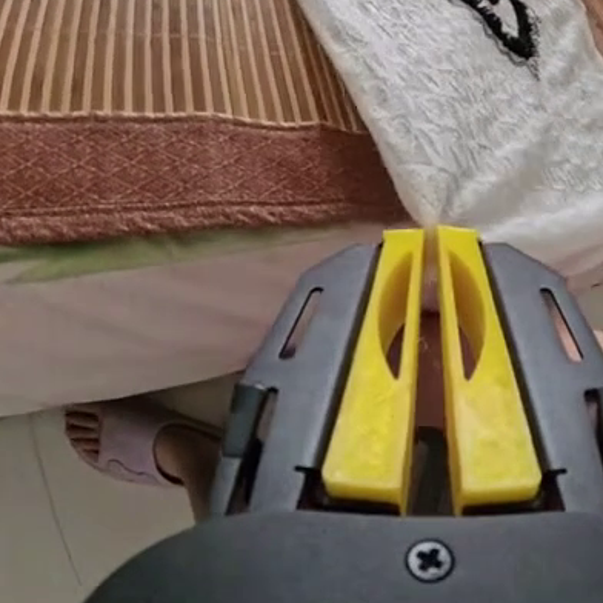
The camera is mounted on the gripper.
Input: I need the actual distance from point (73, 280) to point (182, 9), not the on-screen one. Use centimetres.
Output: 19.5 cm
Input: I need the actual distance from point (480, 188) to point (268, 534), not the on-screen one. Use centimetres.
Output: 32.1 cm
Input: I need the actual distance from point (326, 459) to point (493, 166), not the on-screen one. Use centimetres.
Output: 33.3 cm
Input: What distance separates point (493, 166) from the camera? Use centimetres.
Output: 33.0 cm
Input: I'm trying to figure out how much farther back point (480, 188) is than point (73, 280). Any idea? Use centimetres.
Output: 10.8 cm
